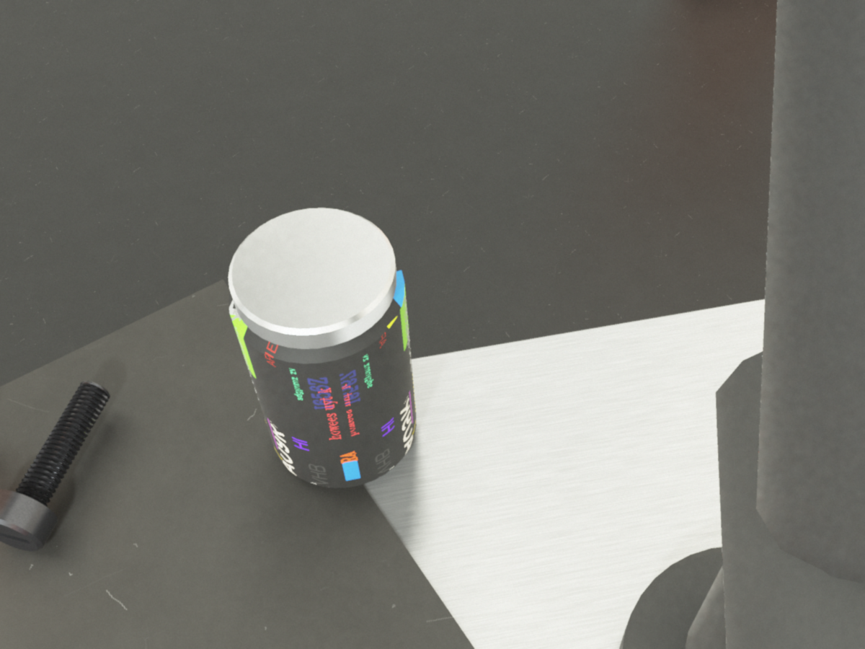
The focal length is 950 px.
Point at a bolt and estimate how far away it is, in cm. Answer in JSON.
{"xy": [47, 471], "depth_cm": 53.8}
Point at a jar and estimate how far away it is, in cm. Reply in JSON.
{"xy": [326, 344], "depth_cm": 44.4}
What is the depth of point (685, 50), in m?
2.28
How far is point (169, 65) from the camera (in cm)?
231.9
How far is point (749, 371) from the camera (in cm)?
34.6
